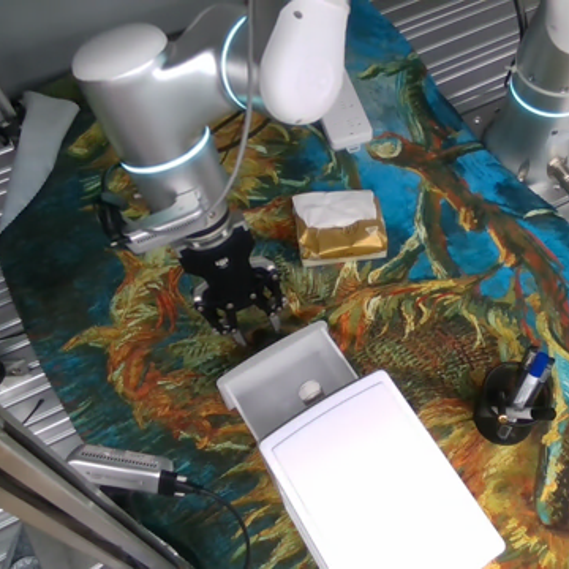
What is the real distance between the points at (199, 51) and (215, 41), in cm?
1.8
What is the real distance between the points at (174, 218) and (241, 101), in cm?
15.5
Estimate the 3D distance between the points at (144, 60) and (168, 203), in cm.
16.0
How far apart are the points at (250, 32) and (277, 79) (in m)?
0.061
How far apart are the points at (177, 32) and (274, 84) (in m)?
0.114
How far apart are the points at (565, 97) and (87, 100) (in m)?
0.655
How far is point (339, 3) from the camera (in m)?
0.695
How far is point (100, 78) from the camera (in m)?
0.683
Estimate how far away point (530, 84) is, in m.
1.050
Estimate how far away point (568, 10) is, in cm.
90.6
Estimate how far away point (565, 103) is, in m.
1.056
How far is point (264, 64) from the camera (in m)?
0.683
